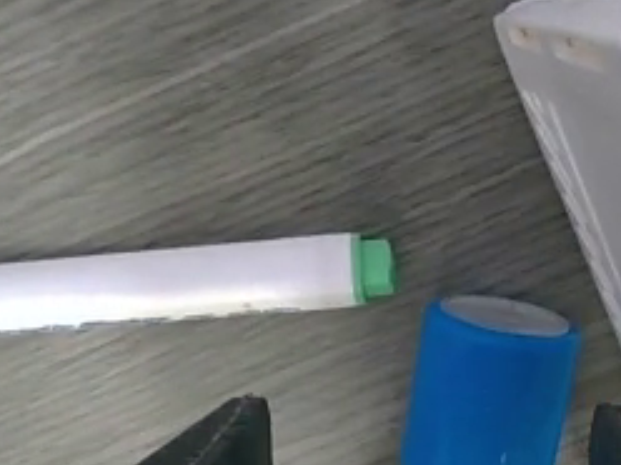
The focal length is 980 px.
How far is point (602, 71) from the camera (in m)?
0.10
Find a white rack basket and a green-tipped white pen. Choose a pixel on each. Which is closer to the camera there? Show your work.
White rack basket: at (609, 51), depth ≈ 9.1 cm
Green-tipped white pen: at (331, 268), depth ≈ 17.1 cm
Depths: 9.1 < 17.1
Closer to the camera: white rack basket
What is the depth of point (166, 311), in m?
0.17
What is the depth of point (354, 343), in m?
0.18
